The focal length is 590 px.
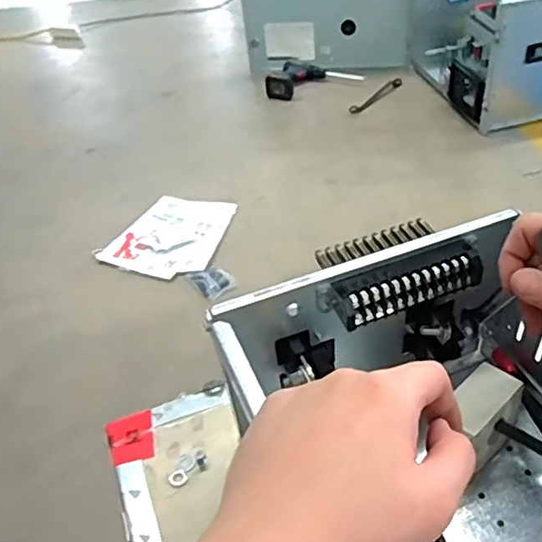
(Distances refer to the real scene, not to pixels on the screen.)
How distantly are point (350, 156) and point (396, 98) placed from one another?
0.370m

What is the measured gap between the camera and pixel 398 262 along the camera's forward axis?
0.412 meters

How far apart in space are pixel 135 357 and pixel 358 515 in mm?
1014

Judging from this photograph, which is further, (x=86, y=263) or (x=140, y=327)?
(x=86, y=263)

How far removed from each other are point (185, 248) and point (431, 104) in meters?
1.013

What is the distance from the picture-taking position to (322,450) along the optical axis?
0.241 meters

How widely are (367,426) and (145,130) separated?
74.68 inches

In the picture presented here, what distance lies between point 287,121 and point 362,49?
0.491 metres

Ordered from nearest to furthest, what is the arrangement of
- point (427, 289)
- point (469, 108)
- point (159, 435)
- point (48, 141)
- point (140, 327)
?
1. point (427, 289)
2. point (159, 435)
3. point (140, 327)
4. point (469, 108)
5. point (48, 141)

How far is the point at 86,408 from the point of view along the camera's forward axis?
107.4 centimetres

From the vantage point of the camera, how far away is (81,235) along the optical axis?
150.2 cm

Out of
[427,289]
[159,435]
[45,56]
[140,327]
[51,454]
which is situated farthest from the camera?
[45,56]

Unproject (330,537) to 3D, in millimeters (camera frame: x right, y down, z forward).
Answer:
(24, 106, 225)

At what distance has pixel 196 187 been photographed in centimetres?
172.8

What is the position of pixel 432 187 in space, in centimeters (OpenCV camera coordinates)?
(45.5, -23.2, 162.5)

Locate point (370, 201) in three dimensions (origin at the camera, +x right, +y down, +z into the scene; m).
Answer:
(0.284, -0.193, 1.653)

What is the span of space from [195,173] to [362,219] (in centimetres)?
53.0

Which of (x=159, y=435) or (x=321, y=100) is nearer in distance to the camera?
(x=159, y=435)

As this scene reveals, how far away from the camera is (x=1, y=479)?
923 millimetres

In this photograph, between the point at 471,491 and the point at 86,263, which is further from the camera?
the point at 86,263

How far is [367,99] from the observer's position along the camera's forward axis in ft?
6.411

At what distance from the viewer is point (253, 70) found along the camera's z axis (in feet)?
7.239

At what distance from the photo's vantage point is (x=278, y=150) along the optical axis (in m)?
1.821
